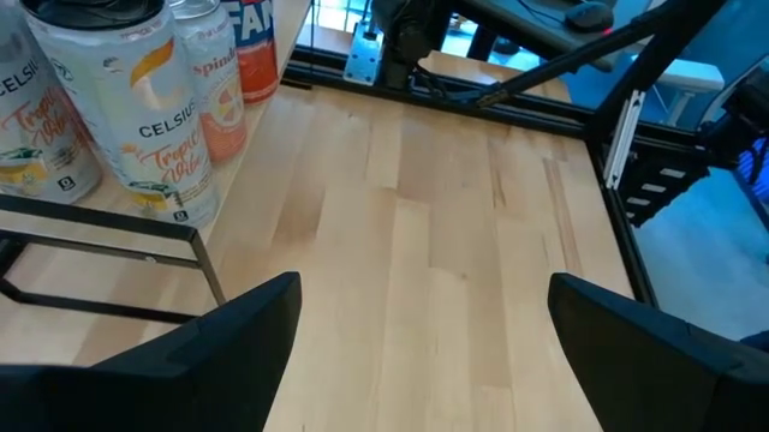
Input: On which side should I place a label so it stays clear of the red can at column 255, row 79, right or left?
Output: right
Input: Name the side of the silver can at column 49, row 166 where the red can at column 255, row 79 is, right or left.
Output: right
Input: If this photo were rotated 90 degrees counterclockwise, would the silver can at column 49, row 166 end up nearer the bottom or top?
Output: bottom
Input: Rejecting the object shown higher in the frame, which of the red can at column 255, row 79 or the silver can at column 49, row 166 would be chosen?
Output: the silver can
